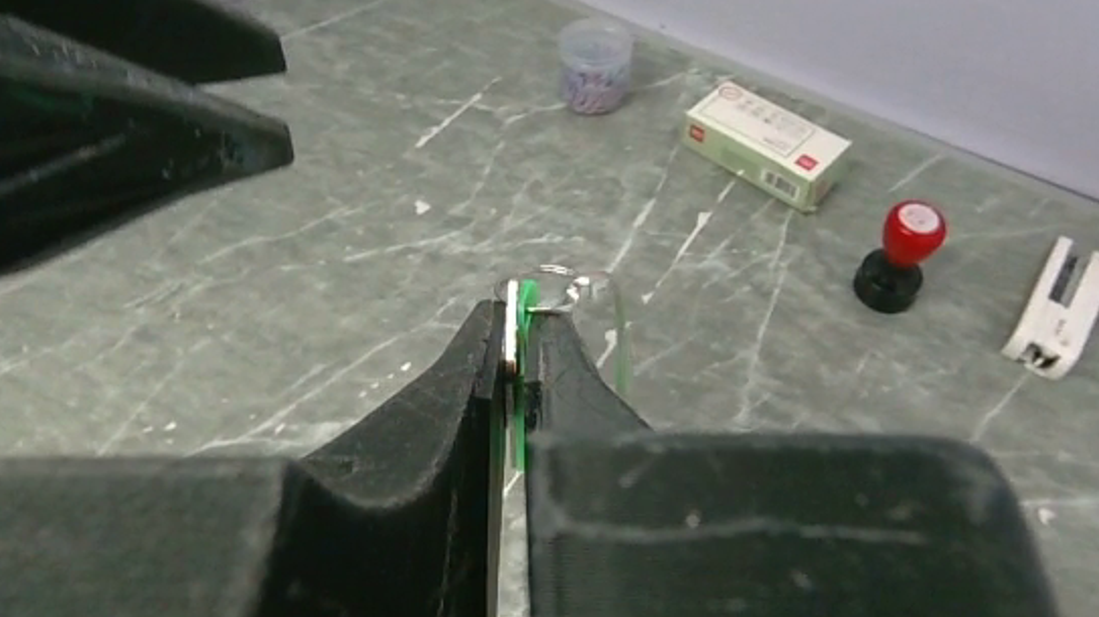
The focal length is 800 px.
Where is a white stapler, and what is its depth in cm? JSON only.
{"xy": [1063, 306], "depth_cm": 49.5}
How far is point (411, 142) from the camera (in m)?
0.638
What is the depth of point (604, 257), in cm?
56.0
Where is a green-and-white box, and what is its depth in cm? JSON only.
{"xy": [786, 154], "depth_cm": 57.1}
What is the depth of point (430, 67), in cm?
69.8
